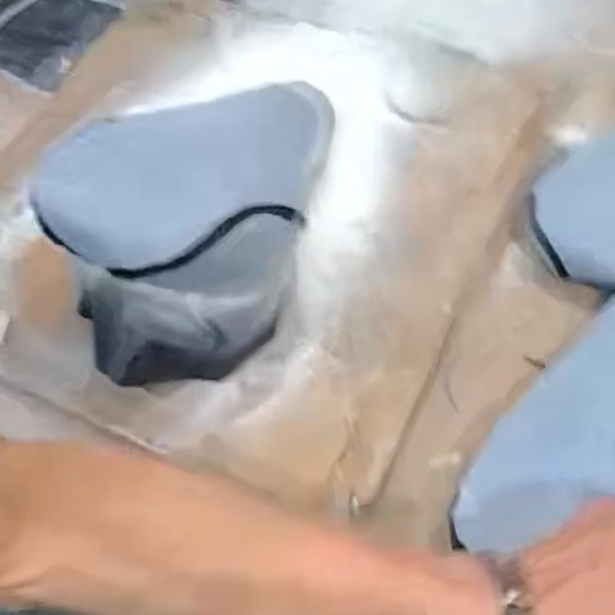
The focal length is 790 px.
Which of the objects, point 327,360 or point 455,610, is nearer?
point 455,610

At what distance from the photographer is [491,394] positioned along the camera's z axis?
2.208 ft

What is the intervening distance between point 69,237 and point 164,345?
132 mm

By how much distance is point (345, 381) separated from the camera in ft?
2.25

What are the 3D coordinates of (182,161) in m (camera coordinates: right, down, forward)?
(-0.104, -0.122, 0.658)

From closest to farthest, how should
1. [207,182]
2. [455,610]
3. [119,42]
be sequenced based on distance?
1. [455,610]
2. [207,182]
3. [119,42]

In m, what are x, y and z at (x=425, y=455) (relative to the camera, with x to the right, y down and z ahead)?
(0.099, 0.121, 0.662)

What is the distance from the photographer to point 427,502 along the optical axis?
2.163ft

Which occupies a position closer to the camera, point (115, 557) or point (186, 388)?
point (115, 557)

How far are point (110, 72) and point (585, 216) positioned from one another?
2.049 feet

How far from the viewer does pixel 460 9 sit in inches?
40.42

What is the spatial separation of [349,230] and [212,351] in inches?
7.10

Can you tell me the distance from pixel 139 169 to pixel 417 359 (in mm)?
285

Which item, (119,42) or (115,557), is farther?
(119,42)

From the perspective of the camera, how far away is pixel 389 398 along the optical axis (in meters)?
0.68

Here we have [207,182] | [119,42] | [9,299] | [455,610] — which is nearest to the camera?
[455,610]

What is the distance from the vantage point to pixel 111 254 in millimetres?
609

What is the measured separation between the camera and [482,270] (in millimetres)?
736

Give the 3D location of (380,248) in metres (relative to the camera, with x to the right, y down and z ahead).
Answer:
(0.070, -0.057, 0.756)

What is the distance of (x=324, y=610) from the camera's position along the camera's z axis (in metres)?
0.41

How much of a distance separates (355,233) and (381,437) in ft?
0.69

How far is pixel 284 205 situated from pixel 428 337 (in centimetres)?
17.6

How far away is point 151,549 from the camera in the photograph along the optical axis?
37.5cm
